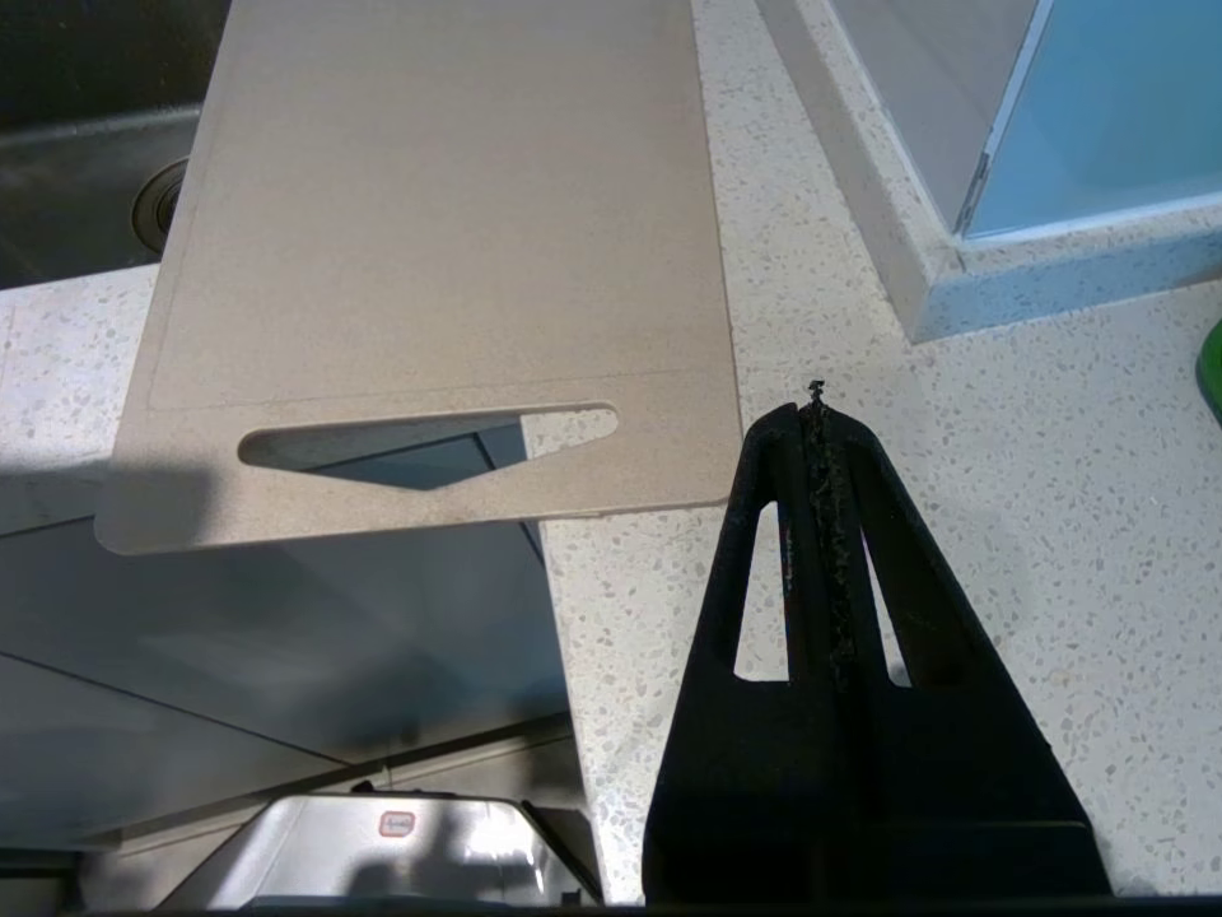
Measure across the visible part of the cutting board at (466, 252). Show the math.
Actual span ≈ 25.2 cm
Edges: (157, 279), (717, 231)
Apparent span = √((717 - 157)² + (279 - 231)²) = 562 px
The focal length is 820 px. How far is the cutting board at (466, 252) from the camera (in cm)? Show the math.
Depth = focal length · actual span / apparent span = 820 · 25.2 / 562 = 36.8 cm
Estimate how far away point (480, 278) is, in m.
0.369
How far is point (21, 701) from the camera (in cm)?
52.3
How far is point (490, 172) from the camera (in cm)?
40.2
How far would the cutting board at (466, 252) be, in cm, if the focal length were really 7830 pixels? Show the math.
Depth = focal length · actual span / apparent span = 7830 · 25.2 / 562 = 351.1 cm
